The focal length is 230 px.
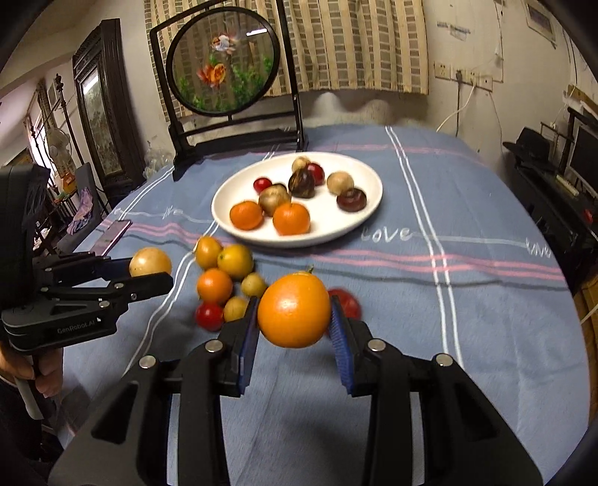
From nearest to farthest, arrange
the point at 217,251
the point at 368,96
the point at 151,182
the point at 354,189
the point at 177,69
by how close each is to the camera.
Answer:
the point at 217,251 → the point at 354,189 → the point at 177,69 → the point at 151,182 → the point at 368,96

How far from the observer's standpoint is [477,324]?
158mm

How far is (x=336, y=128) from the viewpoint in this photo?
595mm

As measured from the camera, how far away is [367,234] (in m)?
0.28

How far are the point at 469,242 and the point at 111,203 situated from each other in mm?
2287

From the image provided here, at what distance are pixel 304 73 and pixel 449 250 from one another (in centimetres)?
96.6

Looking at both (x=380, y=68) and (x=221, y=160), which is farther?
(x=380, y=68)

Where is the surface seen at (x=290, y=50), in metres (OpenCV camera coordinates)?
(-0.011, -0.415, 0.363)

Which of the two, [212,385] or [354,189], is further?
[354,189]

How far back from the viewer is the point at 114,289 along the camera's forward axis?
0.370 feet

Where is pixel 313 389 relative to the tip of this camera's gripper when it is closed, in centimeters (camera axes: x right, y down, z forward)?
(1.3, 7.9, 2.6)

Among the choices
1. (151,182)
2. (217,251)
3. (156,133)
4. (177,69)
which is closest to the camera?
(217,251)

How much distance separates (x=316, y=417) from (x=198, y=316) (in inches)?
5.58

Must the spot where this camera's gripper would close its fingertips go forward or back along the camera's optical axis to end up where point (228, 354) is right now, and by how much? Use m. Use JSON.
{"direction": "back", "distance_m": 0.055}

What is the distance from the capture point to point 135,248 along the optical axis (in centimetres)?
33.2

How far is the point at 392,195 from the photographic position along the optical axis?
322 millimetres

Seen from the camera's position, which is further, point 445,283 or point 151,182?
point 151,182

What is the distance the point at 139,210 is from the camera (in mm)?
439

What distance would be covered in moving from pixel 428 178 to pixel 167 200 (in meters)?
0.53

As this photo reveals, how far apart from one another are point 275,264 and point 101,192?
2151 mm

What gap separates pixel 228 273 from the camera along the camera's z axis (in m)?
0.24

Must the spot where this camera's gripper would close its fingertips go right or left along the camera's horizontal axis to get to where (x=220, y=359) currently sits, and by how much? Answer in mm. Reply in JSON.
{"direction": "left", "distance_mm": 28}

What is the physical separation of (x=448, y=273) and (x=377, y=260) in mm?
82

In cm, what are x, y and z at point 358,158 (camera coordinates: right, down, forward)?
(12.7, -17.2, 42.8)

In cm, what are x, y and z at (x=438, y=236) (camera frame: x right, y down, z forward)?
(17.6, -1.0, 24.4)

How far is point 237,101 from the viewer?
0.46 m

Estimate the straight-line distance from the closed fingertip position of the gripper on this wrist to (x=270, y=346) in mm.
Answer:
86
